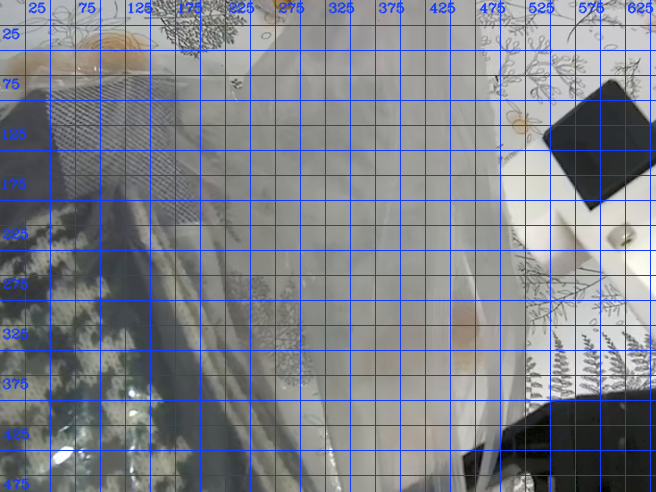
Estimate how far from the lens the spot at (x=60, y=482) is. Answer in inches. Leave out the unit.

7.6

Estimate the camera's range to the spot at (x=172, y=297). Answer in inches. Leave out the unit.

8.3

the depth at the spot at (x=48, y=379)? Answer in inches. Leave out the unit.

7.8

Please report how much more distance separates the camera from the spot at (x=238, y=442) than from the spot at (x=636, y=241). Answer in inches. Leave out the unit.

2.4

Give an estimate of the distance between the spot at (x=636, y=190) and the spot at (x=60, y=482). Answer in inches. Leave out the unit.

7.4

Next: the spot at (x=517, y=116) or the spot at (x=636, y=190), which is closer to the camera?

spot at (x=636, y=190)

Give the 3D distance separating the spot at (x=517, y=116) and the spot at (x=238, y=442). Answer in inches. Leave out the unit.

10.5

